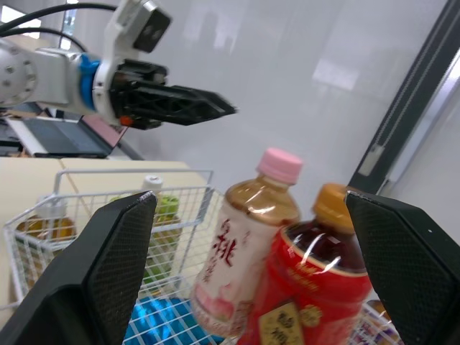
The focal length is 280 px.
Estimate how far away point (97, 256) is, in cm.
6.1
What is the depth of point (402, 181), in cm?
64.3
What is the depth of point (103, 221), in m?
0.071
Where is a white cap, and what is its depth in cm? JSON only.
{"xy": [152, 182], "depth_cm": 41.8}
